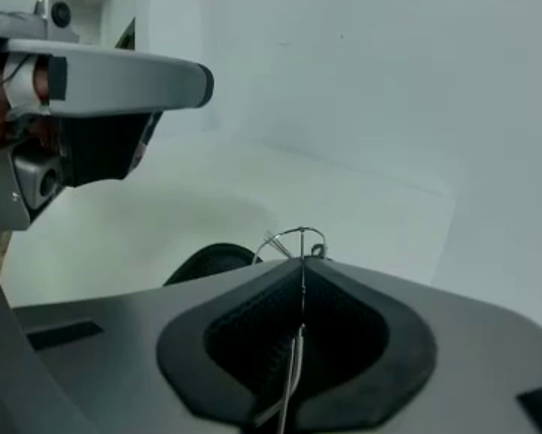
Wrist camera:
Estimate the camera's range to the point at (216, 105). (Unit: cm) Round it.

Around 81 centimetres.

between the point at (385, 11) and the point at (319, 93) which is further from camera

The point at (319, 93).

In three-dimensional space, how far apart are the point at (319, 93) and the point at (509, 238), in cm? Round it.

Around 49 centimetres.

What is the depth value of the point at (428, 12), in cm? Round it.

Around 21 centimetres.

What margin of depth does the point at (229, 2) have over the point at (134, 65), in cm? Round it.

Around 44 centimetres.

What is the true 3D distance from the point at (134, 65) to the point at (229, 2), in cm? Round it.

Around 76 centimetres.

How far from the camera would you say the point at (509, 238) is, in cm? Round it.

Around 28 centimetres.

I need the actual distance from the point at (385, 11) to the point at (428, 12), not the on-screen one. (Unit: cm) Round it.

Around 8 centimetres.

